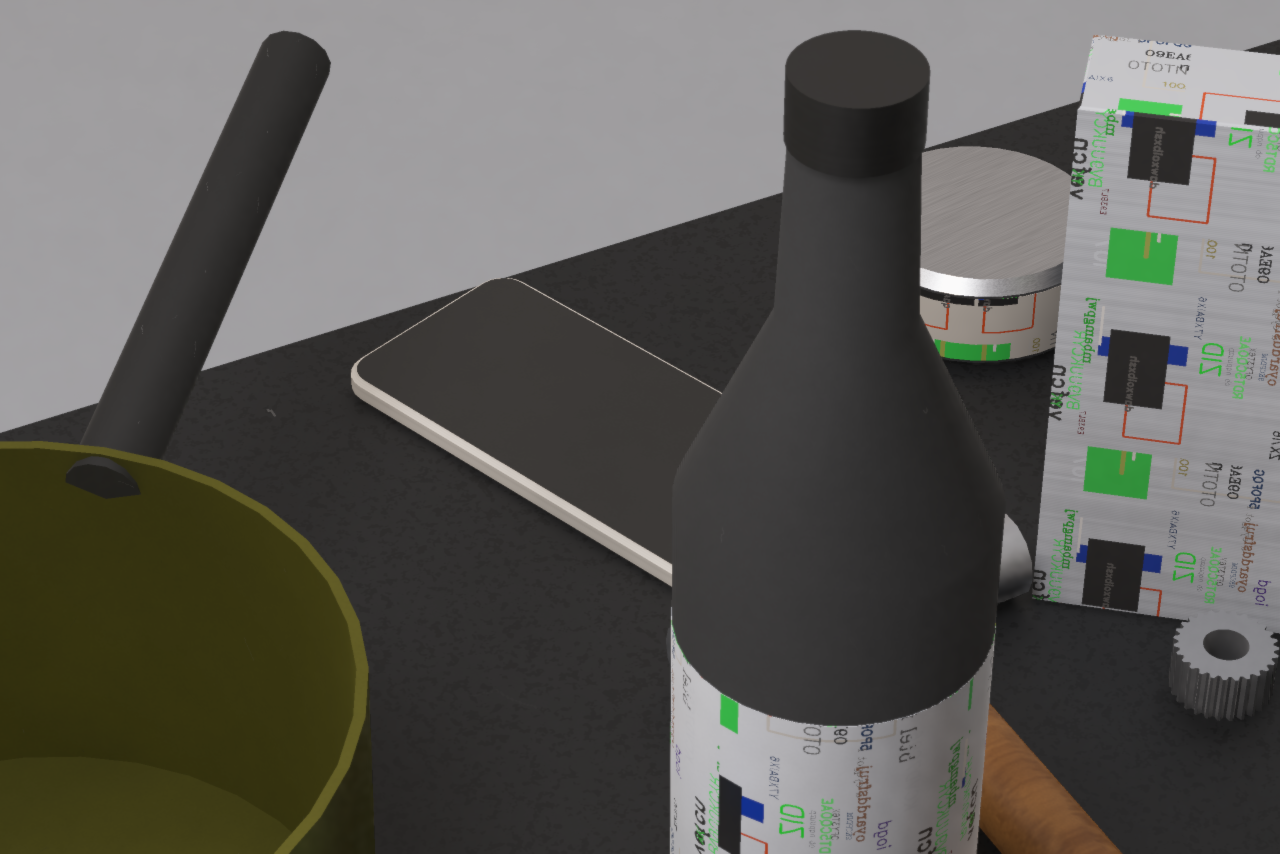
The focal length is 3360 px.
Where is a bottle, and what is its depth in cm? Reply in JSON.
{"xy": [837, 516], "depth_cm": 73.1}
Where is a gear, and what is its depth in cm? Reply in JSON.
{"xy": [1223, 665], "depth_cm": 97.2}
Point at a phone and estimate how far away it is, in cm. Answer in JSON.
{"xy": [548, 411], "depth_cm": 107.7}
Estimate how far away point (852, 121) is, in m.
0.685
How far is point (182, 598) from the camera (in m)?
0.912
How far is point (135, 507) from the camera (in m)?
0.899
